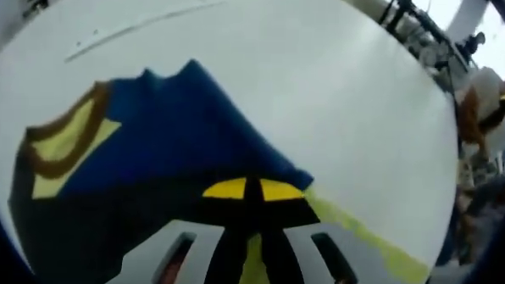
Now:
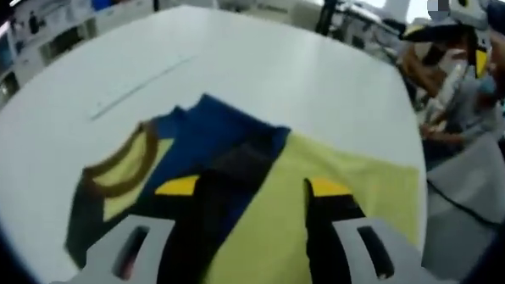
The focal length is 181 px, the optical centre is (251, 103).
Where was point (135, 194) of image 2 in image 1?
[62, 180]
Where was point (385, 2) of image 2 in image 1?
[448, 28]
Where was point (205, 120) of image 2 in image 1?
[173, 106]
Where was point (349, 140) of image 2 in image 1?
[382, 207]
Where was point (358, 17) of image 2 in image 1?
[431, 29]
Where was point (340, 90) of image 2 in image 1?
[396, 116]
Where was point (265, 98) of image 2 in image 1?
[291, 94]
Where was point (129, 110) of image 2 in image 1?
[101, 59]
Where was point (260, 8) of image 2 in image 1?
out of view
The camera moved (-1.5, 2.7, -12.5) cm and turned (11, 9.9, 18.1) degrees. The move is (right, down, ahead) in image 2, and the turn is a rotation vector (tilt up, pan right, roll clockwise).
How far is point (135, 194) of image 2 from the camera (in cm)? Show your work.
Same point in image 1: (62, 180)
Lens distortion: too large to triangulate
Depth ≈ 15.6 cm
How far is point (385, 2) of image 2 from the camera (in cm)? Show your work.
Same point in image 1: (448, 28)
Lens distortion: too large to triangulate
Depth ≈ 283.7 cm
